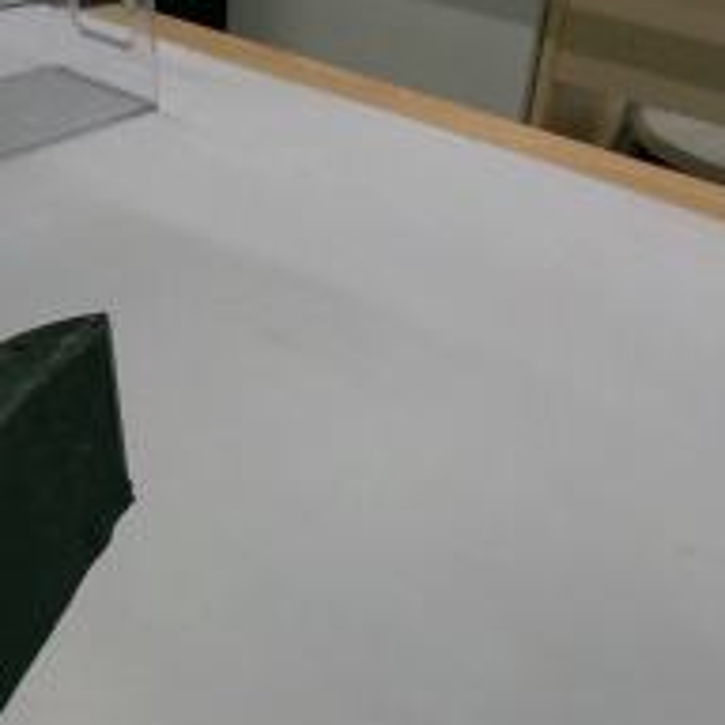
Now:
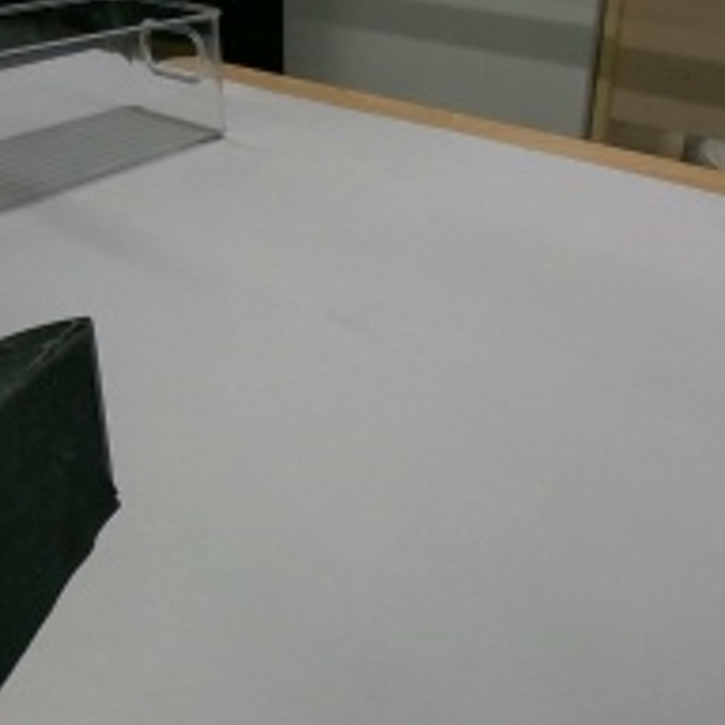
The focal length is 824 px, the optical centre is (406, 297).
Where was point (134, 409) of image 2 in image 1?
hidden
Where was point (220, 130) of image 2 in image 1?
[153, 100]
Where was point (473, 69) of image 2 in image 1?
[420, 20]
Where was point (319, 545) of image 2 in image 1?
[247, 596]
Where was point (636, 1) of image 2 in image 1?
out of view
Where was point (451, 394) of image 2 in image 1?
[388, 422]
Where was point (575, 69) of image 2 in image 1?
[522, 28]
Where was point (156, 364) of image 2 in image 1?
hidden
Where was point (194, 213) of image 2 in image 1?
[123, 197]
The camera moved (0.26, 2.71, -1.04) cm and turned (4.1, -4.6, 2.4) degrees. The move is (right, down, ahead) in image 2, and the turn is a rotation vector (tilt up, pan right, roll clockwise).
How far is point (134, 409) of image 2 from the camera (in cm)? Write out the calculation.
Match in image 1: hidden, so can't triangulate
Estimated depth ≈ 26.3 cm
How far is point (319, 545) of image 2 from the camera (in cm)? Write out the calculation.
Match in image 1: (247, 596)
Lens distortion: small
With the camera's turn undone = (247, 596) rotated by (-4.1, 4.6, -2.4) degrees = (325, 666)
Disparity in y = 666 − 545 = 121 px
Pixels from centre = 666 − 297 = 369 px
Depth = (focal length × move down − pixels from centre × move ahead) / disparity = (824 × 2.71 − 369 × (-1.04)) / 121 = (2233.04 − (-383.76)) / 121 = 2616.8 / 121 = 21.6 cm
